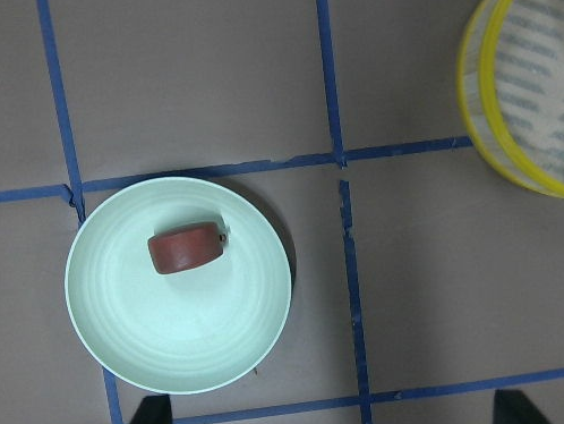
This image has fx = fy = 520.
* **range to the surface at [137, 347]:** 0.495 m
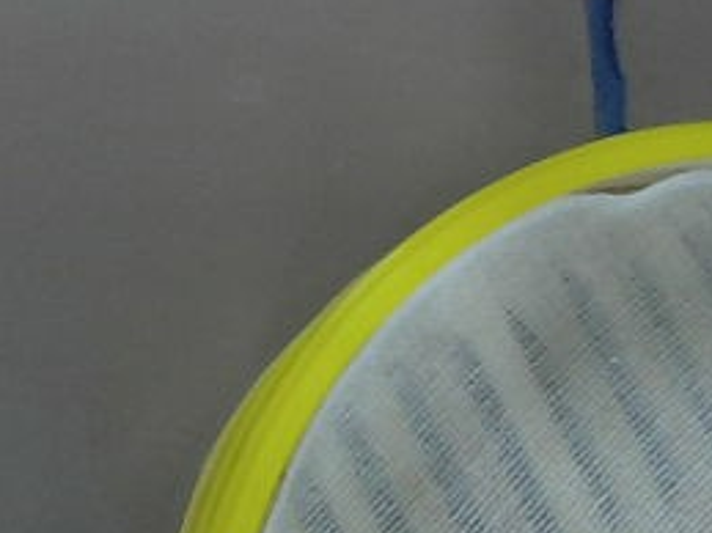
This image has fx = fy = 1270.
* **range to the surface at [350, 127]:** 0.352 m
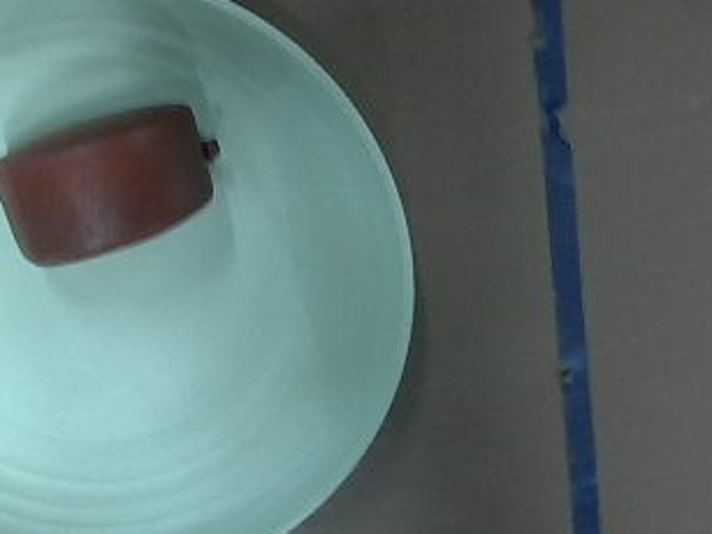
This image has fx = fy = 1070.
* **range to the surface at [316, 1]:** 0.331 m
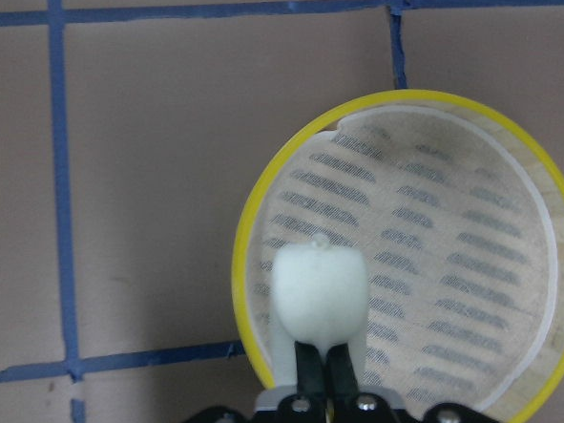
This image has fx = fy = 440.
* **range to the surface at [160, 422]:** 0.291 m
